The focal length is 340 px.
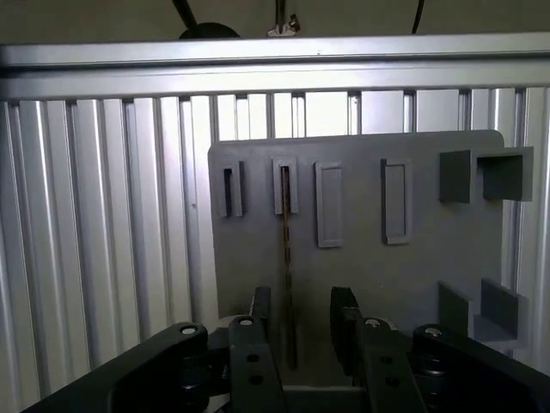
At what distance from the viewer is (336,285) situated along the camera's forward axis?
243mm

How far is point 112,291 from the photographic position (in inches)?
9.85

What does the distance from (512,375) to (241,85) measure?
21.5cm

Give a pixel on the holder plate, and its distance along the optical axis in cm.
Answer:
(362, 257), 24.1 cm

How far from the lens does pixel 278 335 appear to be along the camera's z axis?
0.24 metres

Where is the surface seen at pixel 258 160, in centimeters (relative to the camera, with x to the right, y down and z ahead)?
(-1.2, -3.4, 23.2)

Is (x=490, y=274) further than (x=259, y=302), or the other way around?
(x=490, y=274)

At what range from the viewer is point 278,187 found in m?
0.22

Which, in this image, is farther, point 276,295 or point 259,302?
point 276,295

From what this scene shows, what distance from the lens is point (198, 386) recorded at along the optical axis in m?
0.10

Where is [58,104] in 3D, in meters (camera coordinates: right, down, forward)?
(-0.152, -0.074, 0.236)

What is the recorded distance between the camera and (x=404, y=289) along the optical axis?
24.4 centimetres

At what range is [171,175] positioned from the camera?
0.795ft

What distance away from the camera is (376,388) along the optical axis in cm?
7.4

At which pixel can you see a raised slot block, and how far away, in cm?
(278, 186), 22.3 cm

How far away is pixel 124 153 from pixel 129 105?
3.4 centimetres

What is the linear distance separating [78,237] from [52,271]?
3.2 cm

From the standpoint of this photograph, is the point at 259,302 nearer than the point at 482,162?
Yes

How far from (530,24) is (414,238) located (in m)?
1.15
